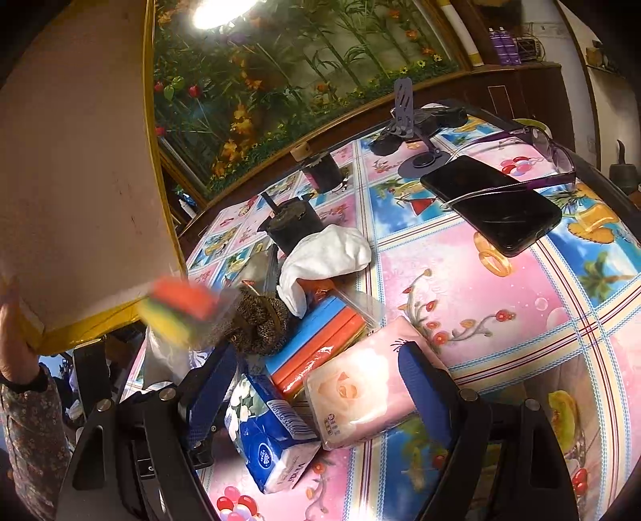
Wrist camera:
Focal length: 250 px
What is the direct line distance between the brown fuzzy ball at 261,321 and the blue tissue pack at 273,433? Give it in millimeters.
83 mm
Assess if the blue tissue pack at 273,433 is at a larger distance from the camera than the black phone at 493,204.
no
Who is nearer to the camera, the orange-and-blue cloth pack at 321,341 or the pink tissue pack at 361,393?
the pink tissue pack
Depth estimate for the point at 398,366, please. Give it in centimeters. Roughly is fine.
11 cm
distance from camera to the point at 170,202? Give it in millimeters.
1510 mm
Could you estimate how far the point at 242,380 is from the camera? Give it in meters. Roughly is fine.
0.16 m
